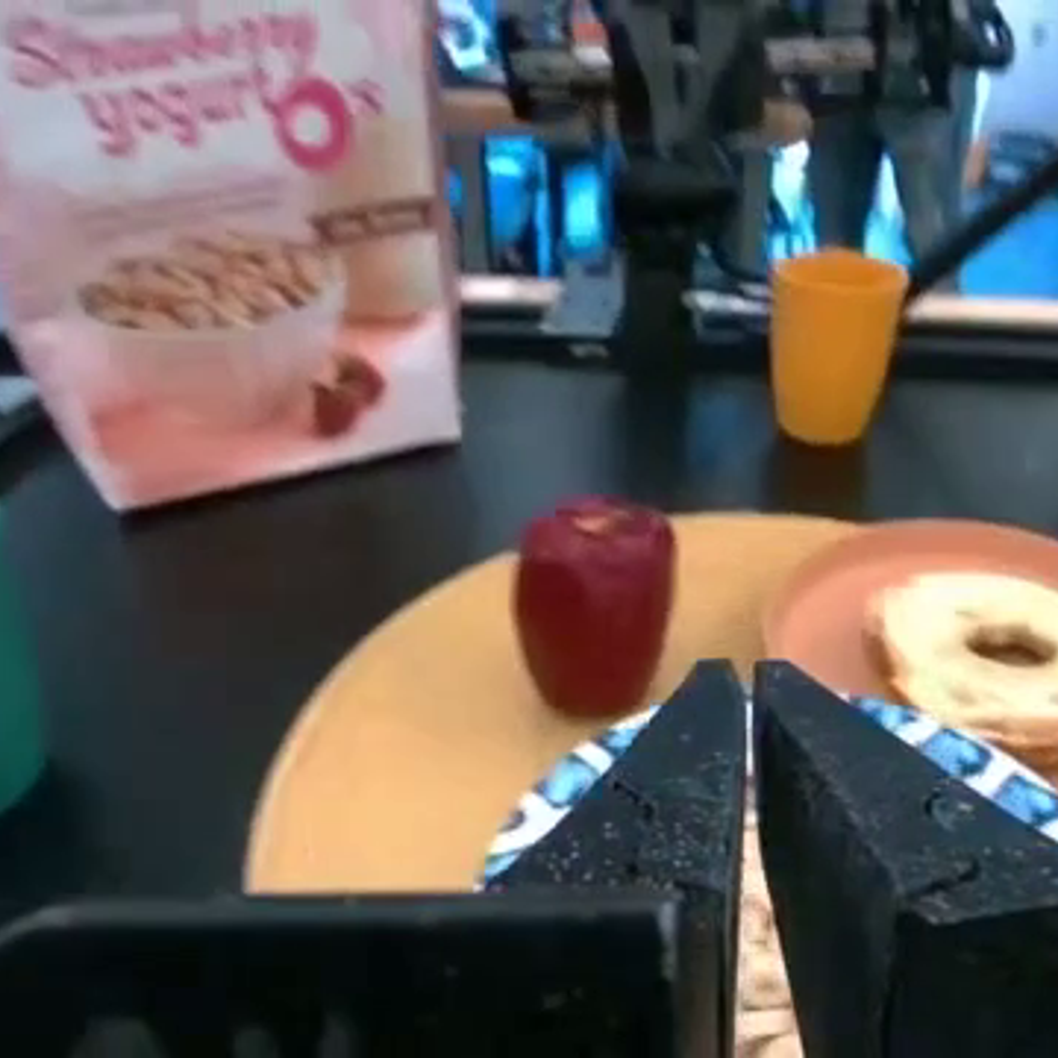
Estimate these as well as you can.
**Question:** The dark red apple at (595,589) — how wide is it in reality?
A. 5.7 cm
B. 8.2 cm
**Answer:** A.

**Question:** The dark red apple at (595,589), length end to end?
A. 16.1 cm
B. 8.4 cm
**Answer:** B.

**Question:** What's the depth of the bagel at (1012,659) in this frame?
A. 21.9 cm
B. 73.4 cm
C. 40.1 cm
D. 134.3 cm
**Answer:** C.

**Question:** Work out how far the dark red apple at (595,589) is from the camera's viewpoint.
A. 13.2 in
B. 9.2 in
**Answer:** A.

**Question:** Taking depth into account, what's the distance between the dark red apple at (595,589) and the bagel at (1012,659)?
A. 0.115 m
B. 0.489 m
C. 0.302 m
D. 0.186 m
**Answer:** D.

